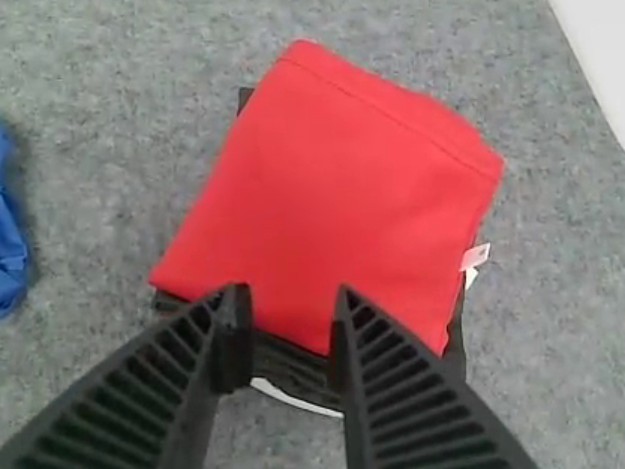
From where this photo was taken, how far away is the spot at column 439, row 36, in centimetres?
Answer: Looks like 49.8 cm.
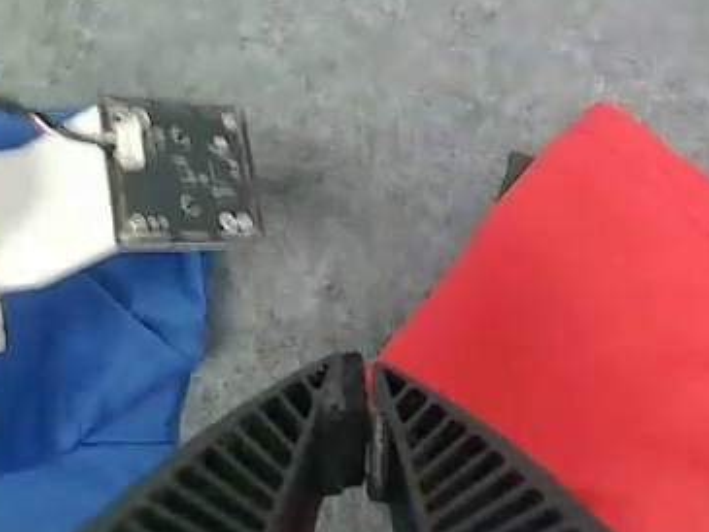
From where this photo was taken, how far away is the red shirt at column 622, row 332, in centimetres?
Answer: Looks like 33.3 cm.
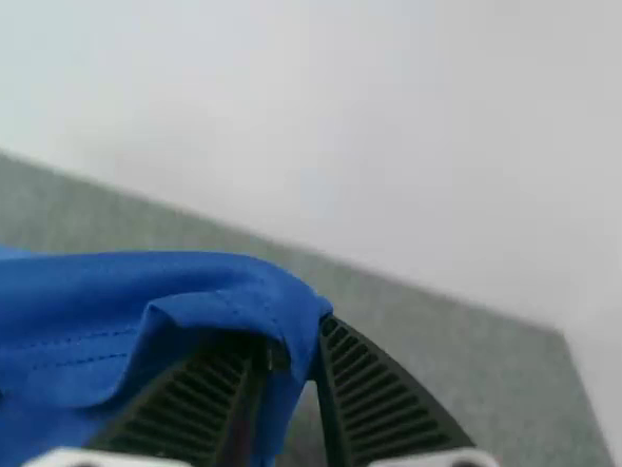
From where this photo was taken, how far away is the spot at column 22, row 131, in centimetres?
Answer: Looks like 55.6 cm.
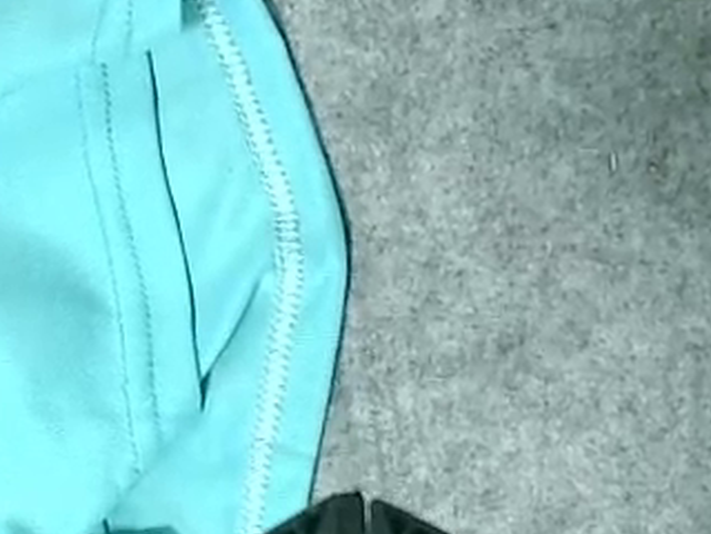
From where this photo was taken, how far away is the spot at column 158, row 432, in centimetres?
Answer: Looks like 21.4 cm.
